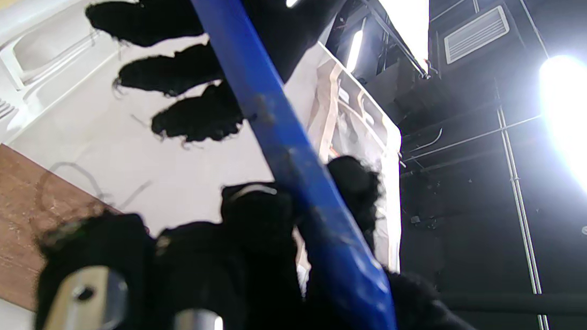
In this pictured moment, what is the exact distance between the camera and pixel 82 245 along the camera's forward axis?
0.232ft

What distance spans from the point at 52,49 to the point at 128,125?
0.180 metres

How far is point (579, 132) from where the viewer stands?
194.0 centimetres

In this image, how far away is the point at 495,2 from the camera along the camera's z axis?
3510 millimetres

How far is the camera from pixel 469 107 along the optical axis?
326.8 cm

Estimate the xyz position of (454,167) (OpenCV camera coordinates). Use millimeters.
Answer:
(1683, 25, 3217)

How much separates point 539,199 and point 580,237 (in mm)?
375

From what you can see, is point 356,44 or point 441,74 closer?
point 441,74

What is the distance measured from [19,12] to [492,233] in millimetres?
3330

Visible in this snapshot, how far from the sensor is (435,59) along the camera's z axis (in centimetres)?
348.0

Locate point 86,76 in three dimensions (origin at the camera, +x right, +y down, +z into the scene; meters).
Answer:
(-0.376, -0.161, 0.498)

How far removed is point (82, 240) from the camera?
2.81 inches

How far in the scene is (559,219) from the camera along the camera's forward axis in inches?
94.26

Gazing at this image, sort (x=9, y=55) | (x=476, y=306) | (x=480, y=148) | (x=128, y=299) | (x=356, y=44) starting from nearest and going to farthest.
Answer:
(x=128, y=299), (x=9, y=55), (x=476, y=306), (x=480, y=148), (x=356, y=44)

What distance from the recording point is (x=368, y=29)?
4.677 metres

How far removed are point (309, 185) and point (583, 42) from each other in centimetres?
375.5

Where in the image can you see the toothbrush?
(285, 147)

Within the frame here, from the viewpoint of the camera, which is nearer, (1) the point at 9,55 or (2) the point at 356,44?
(1) the point at 9,55
